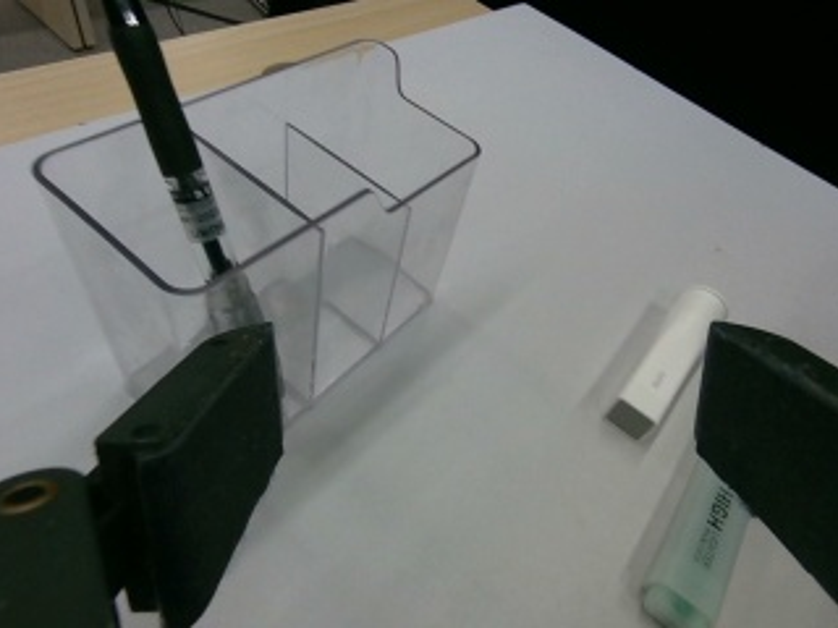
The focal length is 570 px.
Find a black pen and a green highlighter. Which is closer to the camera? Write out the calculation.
Black pen: at (171, 145), depth ≈ 15.2 cm
Green highlighter: at (692, 550), depth ≈ 20.4 cm
Comparison: 15.2 < 20.4
Closer to the camera: black pen
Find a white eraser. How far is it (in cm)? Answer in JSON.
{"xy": [669, 357], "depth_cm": 25.3}
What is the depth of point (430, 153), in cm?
22.5
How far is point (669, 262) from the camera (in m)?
0.33
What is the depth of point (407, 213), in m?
0.19
